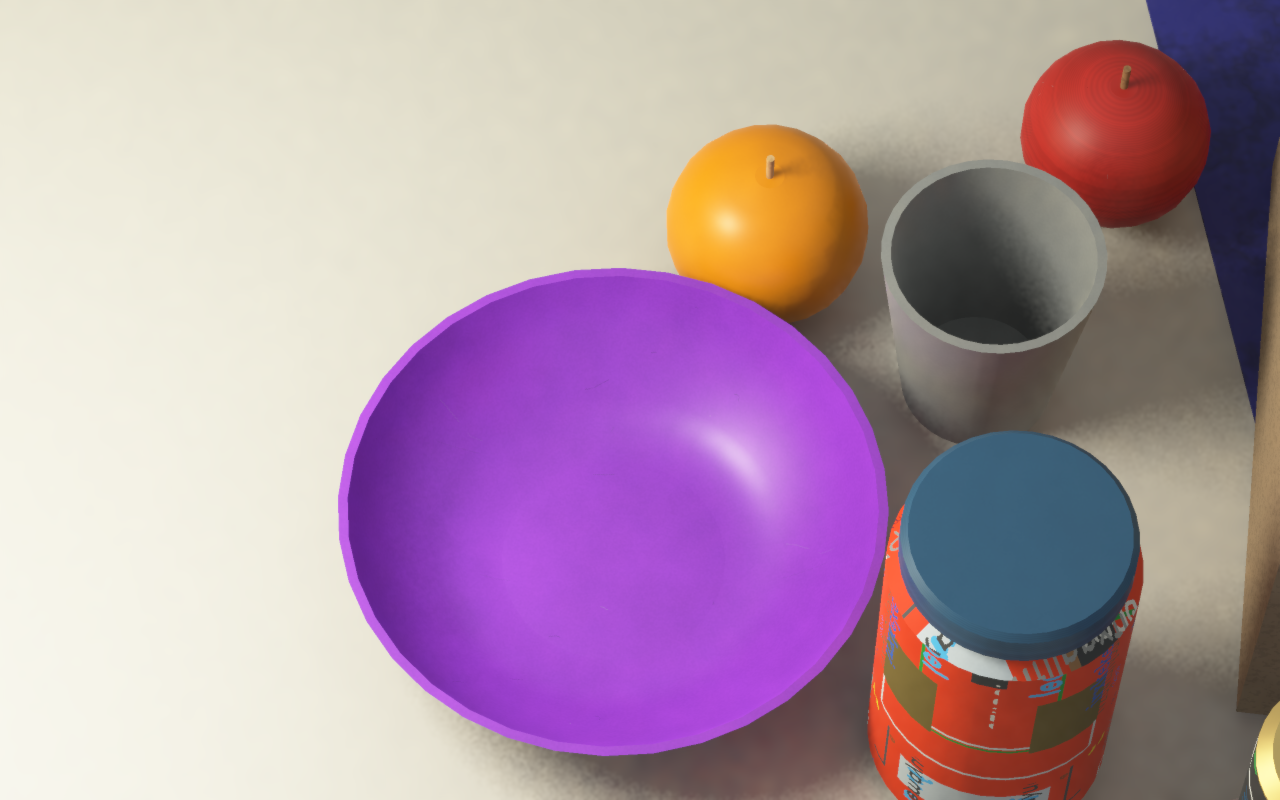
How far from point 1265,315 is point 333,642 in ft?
1.04

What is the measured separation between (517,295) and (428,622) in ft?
0.36

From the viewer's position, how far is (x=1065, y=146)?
1.36 meters

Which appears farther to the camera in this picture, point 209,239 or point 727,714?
point 209,239

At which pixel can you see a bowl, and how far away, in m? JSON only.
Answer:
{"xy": [612, 511], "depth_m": 1.342}

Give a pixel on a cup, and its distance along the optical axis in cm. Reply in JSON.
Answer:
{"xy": [988, 287], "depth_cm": 136.4}

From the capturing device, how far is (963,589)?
3.873 feet

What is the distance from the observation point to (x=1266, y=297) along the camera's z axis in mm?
1373

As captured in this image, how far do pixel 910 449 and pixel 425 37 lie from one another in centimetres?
22.4

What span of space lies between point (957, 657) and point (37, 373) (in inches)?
13.58

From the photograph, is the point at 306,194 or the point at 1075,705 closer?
the point at 1075,705

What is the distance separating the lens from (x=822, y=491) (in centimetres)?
132.8

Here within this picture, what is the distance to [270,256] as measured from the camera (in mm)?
1392

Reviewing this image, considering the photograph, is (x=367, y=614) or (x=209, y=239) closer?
(x=367, y=614)

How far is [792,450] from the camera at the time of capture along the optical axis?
52.67 inches

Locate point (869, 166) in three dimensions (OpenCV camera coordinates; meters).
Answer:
(0.076, -0.077, 1.410)

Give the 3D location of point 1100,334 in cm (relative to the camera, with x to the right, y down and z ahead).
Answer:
(14.9, -2.1, 137.9)

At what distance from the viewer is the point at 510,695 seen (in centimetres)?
130.0

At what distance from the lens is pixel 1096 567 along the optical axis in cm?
118.4
